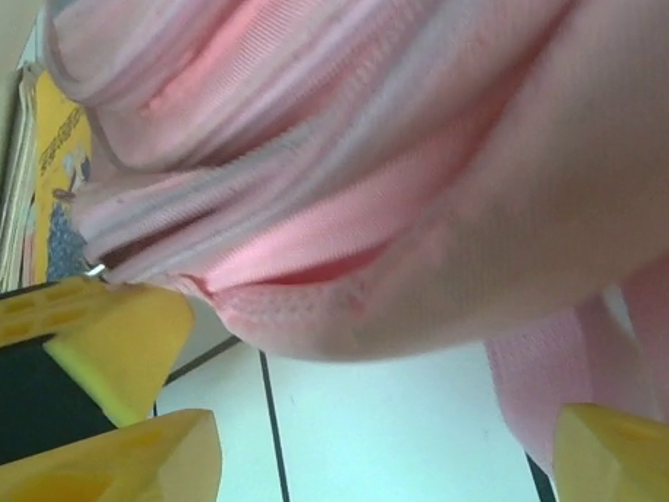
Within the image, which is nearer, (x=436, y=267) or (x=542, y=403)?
(x=436, y=267)

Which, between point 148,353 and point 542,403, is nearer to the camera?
point 542,403

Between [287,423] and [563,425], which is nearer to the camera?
[563,425]

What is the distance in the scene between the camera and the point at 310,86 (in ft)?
0.43

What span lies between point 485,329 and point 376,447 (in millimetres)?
72

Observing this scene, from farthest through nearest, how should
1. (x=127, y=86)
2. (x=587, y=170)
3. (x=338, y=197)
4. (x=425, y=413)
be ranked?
(x=127, y=86) > (x=425, y=413) > (x=338, y=197) > (x=587, y=170)

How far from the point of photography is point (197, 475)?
0.288 feet

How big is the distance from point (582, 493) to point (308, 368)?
0.383ft

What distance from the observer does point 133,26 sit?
0.551 ft

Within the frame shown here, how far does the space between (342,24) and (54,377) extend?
10.9 cm

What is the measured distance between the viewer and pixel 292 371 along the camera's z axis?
19.6 centimetres

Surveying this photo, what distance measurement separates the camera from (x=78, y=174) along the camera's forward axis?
0.36 m

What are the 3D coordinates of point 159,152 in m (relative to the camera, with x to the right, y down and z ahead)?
(-0.050, -0.029, 0.169)

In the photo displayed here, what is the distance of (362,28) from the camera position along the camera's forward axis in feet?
0.39

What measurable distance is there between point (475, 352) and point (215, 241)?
0.217 feet

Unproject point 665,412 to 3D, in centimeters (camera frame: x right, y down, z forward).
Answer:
(6.0, 3.0, 10.2)

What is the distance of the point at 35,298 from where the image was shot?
0.583ft

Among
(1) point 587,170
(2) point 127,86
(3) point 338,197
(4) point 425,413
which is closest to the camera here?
(1) point 587,170

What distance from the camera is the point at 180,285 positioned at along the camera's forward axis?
0.489 ft

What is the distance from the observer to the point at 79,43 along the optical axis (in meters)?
0.19

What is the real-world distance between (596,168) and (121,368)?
5.00 inches

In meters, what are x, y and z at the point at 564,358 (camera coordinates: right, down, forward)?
(0.048, 0.023, 0.119)

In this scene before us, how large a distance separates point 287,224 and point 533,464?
0.07 meters
